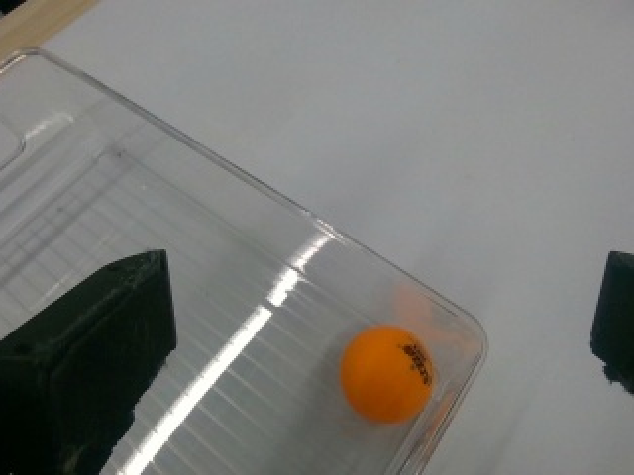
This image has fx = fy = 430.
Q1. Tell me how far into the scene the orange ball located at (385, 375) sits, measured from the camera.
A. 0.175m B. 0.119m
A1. A.

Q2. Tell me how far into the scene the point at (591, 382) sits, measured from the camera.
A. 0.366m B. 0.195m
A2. B.

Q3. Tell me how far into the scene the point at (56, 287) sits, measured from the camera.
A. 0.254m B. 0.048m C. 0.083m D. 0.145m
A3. A.

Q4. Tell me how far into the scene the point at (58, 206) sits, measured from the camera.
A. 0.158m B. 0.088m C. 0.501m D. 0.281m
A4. D.

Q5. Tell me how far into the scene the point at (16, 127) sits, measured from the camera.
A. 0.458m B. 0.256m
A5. B.

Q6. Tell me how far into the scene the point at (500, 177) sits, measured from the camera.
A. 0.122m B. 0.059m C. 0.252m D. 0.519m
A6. C.

